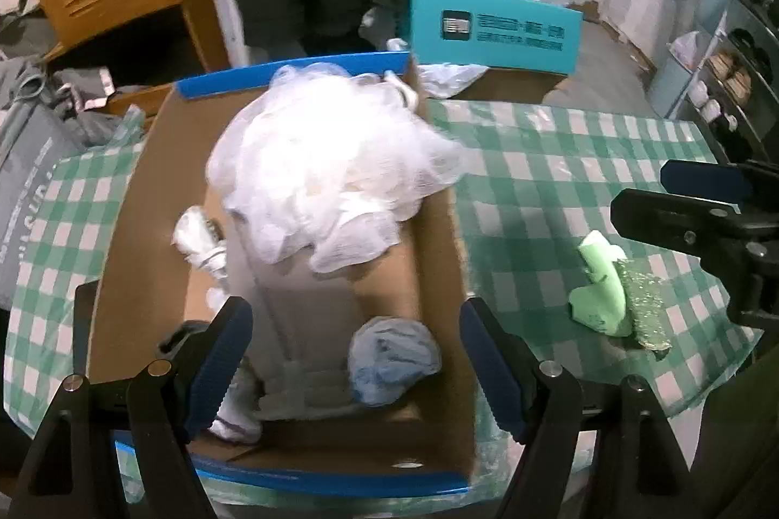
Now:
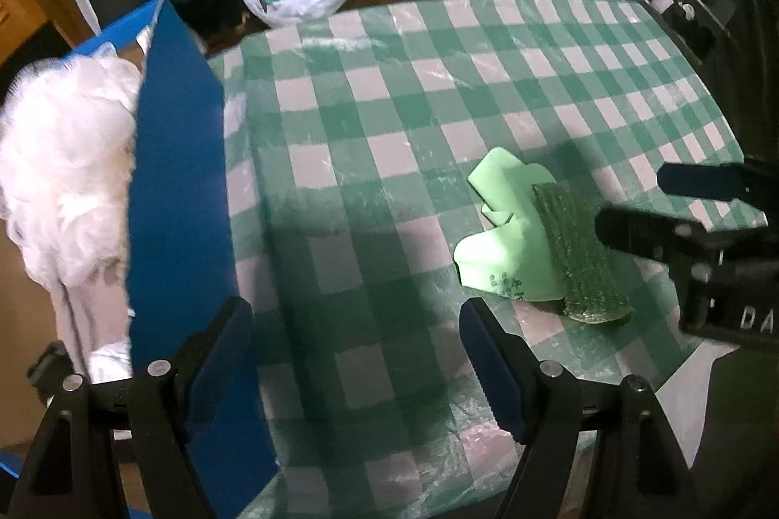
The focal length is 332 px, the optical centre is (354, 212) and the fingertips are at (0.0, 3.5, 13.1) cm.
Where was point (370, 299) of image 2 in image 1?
[522, 320]
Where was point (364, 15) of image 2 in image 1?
[516, 109]
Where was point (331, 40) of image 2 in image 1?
[493, 123]
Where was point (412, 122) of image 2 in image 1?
[546, 201]
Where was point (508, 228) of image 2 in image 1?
[600, 285]
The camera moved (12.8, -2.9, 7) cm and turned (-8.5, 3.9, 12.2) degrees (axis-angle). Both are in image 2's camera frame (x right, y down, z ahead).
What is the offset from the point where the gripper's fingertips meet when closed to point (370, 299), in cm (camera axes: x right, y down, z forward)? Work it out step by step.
Same point in image 1: (522, 320)
Lens distortion: too large to triangulate
Depth by eye ≈ 19.4 cm
Right of the camera = (x - centre x) × depth / focal length = (370 - 354) × 19.4 / 332 = 0.9 cm
Down from the camera = (y - centre y) × depth / focal length = (299 - 212) × 19.4 / 332 = 5.1 cm
Offset = (right, down, depth) - fingertips = (0.9, 5.1, 19.4) - (0.0, 3.5, 13.1) = (0.9, 1.6, 6.3) cm
Would closing now pinch that exact spot? no
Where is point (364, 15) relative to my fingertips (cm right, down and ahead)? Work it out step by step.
Same point in image 1: (516, 109)
Lens distortion: too large to triangulate
Depth by eye ≈ 27.4 cm
Right of the camera ≈ 1.0 cm
Down from the camera ≈ -18.7 cm
Offset = (right, down, depth) - fingertips = (1.0, -18.7, 27.4) - (0.0, 3.5, 13.1) = (1.0, -22.2, 14.3) cm
Would closing now pinch that exact spot? no
